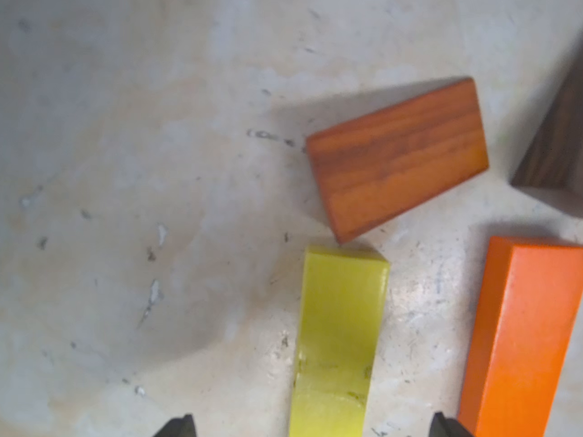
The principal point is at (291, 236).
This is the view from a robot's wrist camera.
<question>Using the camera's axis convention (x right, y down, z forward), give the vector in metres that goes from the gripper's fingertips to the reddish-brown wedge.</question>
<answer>[0.027, -0.077, -0.008]</answer>
